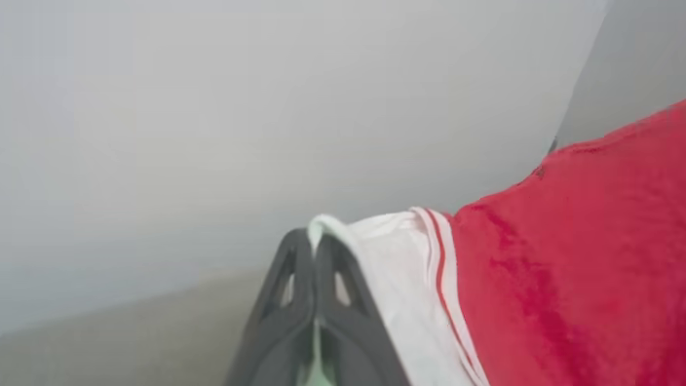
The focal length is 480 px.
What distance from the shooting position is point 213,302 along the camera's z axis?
39.8 cm

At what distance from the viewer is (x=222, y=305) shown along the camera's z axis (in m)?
0.397

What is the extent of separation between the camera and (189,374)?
13.61 inches

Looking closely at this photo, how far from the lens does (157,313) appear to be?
15.13 inches
